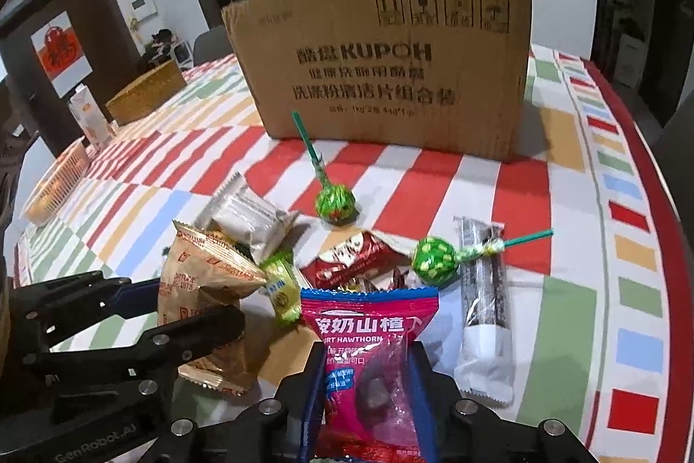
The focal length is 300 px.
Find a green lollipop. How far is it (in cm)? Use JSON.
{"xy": [334, 205], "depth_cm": 18.4}
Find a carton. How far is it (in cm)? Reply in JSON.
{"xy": [401, 53], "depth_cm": 15.9}
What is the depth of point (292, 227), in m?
0.204
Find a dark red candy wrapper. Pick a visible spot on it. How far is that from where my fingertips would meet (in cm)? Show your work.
Where the fingertips would meet: at (369, 351), depth: about 12.9 cm
Dark red candy wrapper: at (363, 255), depth: about 15.9 cm
Ahead = object depth - fingertip depth = 15.9 - 12.9 = 3.0 cm
Right of the fingertips: about -0.3 cm
Down from the fingertips: about -4.3 cm
Straight-line distance = sqrt(ahead^2 + right^2 + down^2) = sqrt(3.0^2 + (-0.3)^2 + (-4.3)^2) = 5.3 cm
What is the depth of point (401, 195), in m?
0.204
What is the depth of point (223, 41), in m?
0.690
